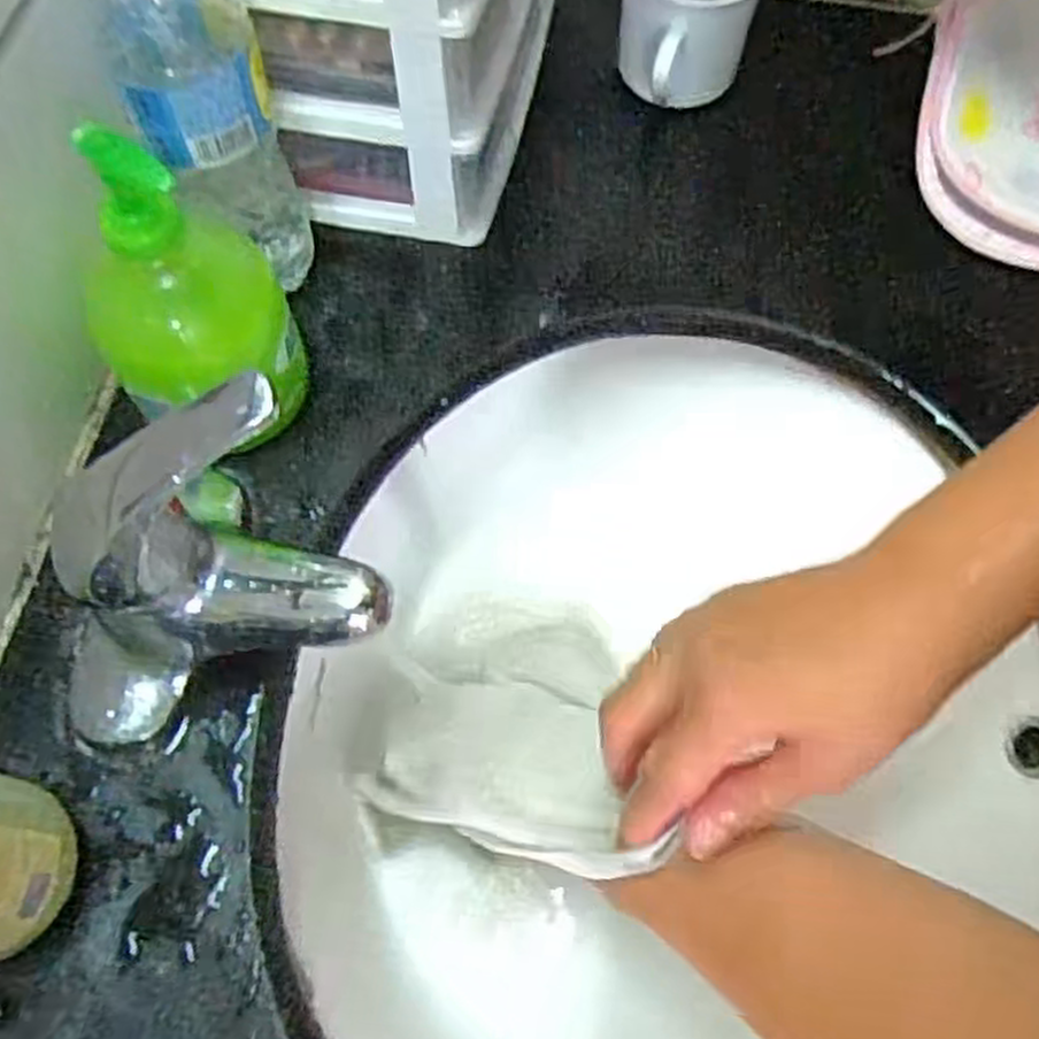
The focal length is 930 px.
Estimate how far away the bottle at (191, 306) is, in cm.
39.5
